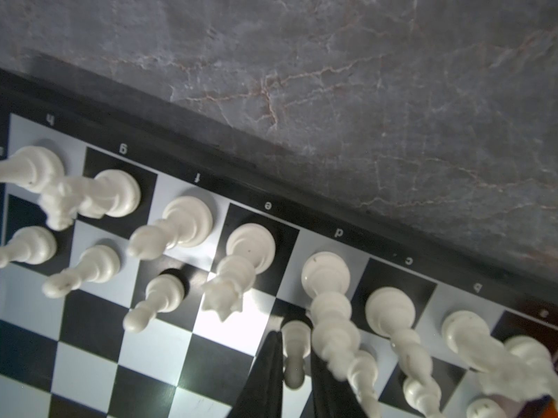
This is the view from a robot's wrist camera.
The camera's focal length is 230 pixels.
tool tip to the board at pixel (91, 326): 10.1 cm
